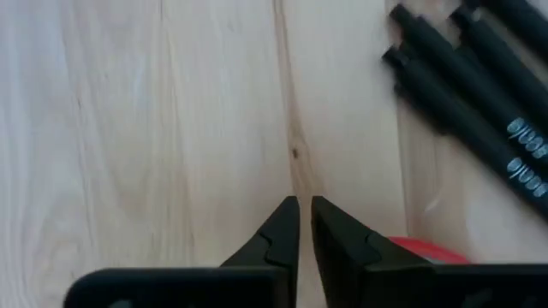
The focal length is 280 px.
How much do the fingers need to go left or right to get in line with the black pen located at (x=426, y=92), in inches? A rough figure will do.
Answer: 2 inches right or so.
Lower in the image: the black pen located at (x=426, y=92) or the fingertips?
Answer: In the image, the fingertips appear lower than the black pen located at (x=426, y=92).
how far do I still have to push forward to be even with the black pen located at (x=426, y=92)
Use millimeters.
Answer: Looks like 24 millimeters.
